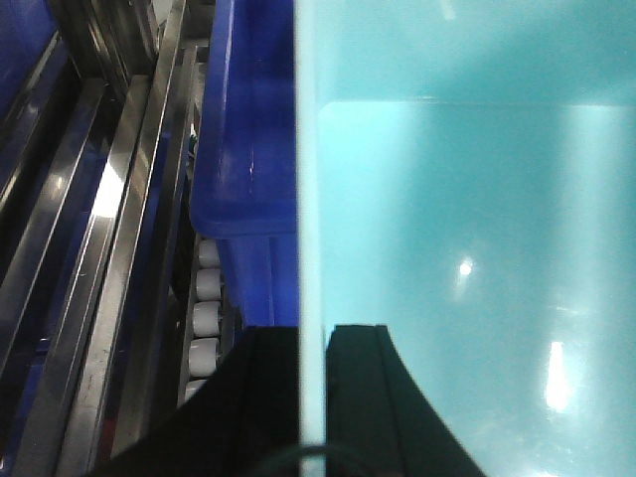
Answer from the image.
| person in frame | No |
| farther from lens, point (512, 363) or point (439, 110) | Point (439, 110) |
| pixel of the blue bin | (468, 230) |
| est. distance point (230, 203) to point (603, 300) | 0.189 metres |
